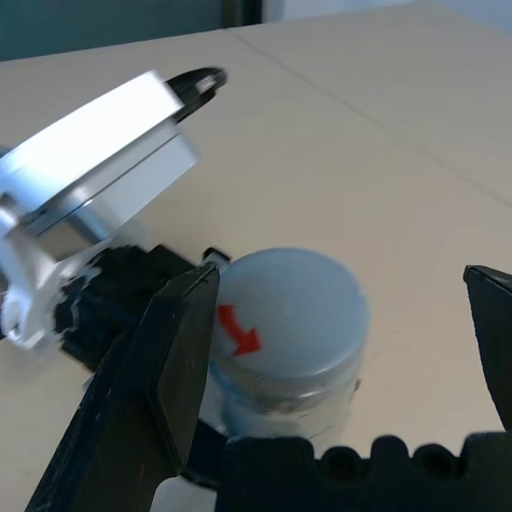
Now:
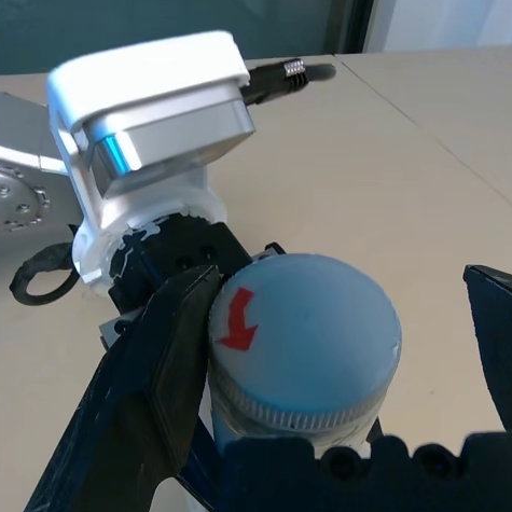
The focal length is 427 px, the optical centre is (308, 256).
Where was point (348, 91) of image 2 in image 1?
[256, 64]
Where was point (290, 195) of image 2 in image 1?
[209, 185]
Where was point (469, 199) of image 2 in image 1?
[397, 161]
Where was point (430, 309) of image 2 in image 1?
[376, 282]
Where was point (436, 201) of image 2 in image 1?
[364, 167]
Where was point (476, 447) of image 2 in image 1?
on the gripper
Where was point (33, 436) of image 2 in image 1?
out of view
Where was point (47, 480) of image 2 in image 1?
on the gripper
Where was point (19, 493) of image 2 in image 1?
out of view
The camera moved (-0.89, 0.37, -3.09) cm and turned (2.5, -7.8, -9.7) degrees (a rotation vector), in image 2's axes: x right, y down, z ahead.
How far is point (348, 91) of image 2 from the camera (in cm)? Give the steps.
In image 1: (256, 64)
Lens distortion: small
Corrected for the turn = (256, 64) rotated by (-2.5, 7.8, 9.7) degrees = (345, 85)
Disparity in y = 85 - 91 = -6 px, too small to triangulate
Estimated depth ≈ 72.6 cm
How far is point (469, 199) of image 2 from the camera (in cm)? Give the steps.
In image 1: (397, 161)
Lens distortion: small
Corrected for the turn = (397, 161) rotated by (-2.5, 7.8, 9.7) degrees = (472, 199)
Disparity in x = 472 - 469 = 3 px, too small to triangulate
Estimated depth ≈ 53.2 cm
